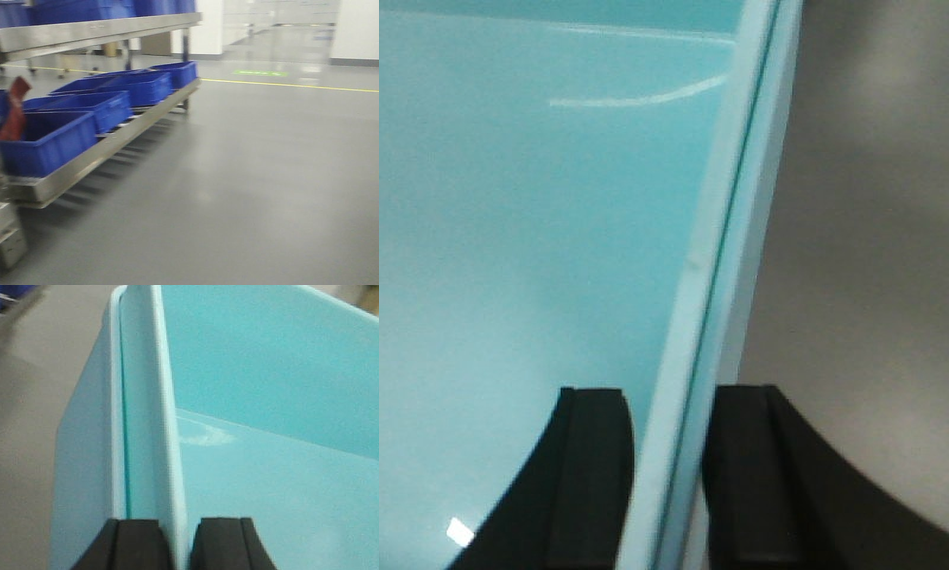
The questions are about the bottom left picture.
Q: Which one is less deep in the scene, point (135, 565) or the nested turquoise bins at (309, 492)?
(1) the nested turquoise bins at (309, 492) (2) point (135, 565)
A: 2
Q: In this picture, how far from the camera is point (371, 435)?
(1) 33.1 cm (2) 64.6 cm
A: 1
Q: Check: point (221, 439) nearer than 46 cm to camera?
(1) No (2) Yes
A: 2
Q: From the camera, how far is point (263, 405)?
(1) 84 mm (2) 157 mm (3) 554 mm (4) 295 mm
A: 4
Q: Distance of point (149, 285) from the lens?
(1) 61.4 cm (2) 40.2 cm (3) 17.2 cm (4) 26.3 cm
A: 3
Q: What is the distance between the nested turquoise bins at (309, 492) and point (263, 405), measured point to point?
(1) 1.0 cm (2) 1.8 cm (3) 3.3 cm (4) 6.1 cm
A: 4
